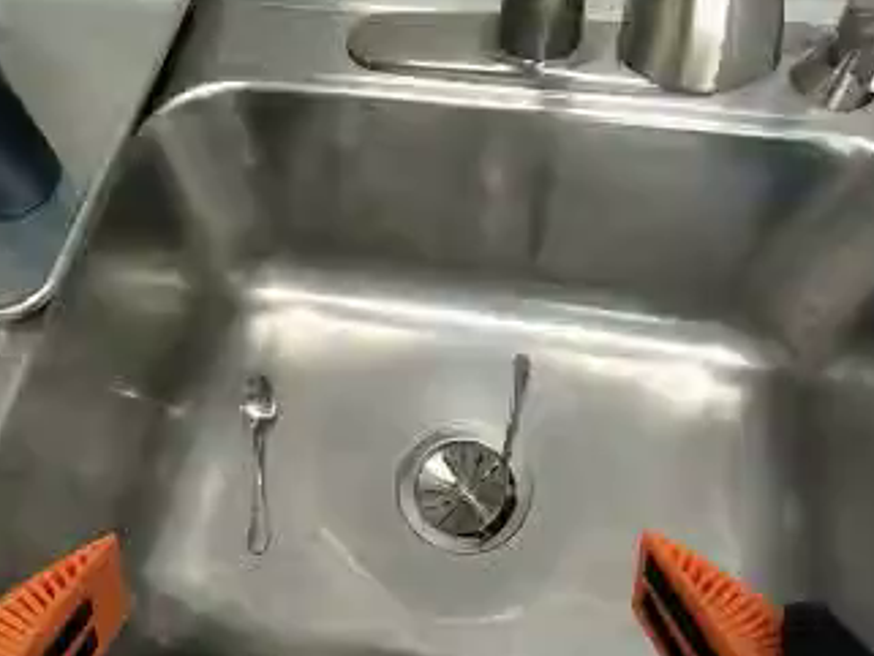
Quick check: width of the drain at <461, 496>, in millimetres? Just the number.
110
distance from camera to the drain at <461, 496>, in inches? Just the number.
22.1
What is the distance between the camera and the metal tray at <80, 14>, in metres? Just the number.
0.503
